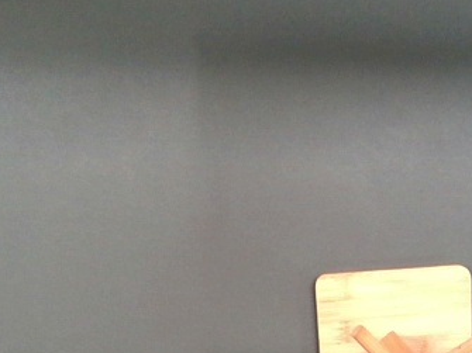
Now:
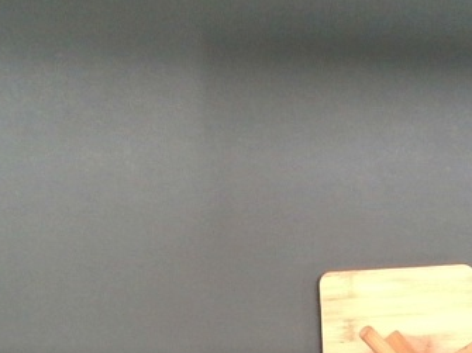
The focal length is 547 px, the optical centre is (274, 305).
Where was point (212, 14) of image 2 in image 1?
[206, 21]
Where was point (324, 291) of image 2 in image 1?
[320, 293]
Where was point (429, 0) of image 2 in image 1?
[419, 5]
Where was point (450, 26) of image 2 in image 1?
[441, 29]
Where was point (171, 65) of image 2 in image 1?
[166, 71]
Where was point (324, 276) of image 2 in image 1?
[320, 278]
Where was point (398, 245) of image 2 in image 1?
[392, 246]
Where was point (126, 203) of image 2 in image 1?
[123, 208]
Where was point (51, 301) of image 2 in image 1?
[50, 306]
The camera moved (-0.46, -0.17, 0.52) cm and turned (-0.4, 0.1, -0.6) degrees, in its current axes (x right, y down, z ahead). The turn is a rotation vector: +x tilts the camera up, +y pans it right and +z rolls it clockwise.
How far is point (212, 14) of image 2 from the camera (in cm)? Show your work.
Match in image 1: (206, 21)
Lens distortion: small
With the camera's turn undone = (206, 21) rotated by (0.4, -0.1, 0.6) degrees = (208, 15)
Parallax in x = 208 − 212 = -4 px, too small to triangulate
Depth ≈ 54.0 cm
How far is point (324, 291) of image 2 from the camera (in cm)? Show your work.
Match in image 1: (320, 293)
Lens distortion: small
With the camera's turn undone = (320, 293) rotated by (0.4, -0.1, 0.6) degrees = (319, 290)
Parallax in x = 319 − 324 = -5 px, too small to triangulate
Depth ≈ 56.9 cm
